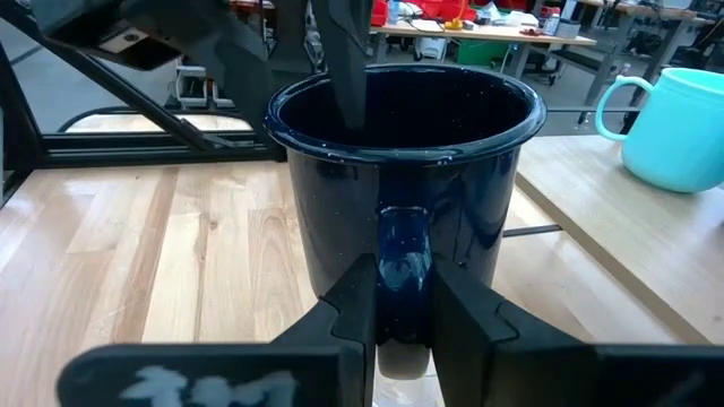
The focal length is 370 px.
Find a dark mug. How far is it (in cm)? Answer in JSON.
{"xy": [403, 182], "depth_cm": 10.1}
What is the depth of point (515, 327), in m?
0.062
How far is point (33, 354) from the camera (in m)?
0.293
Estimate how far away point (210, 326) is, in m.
0.332
